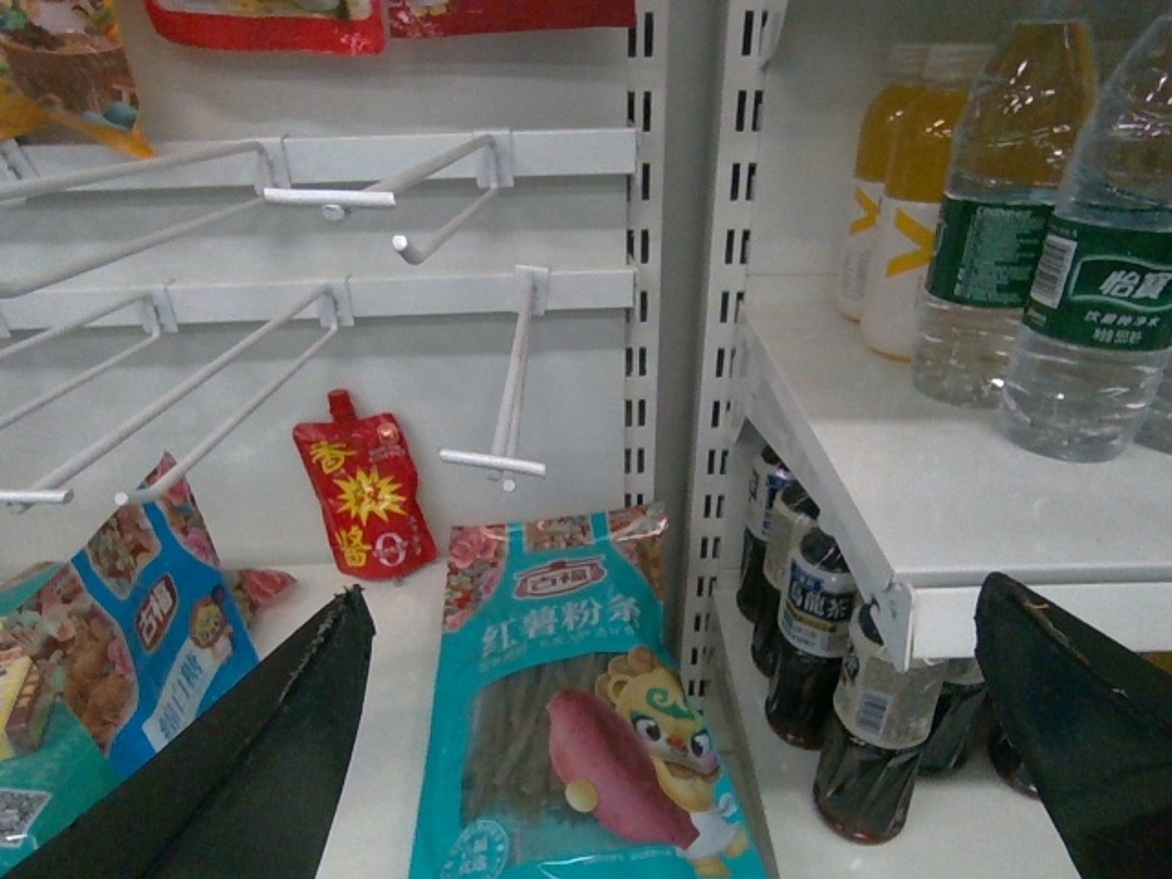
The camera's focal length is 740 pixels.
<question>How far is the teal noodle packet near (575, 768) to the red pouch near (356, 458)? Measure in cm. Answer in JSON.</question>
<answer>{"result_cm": 32.4}</answer>
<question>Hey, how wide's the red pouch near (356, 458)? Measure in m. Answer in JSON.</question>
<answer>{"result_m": 0.085}</answer>
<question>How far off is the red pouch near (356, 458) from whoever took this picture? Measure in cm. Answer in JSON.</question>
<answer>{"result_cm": 62.4}</answer>
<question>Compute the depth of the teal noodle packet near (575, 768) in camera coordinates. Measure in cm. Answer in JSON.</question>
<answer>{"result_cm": 44.3}</answer>
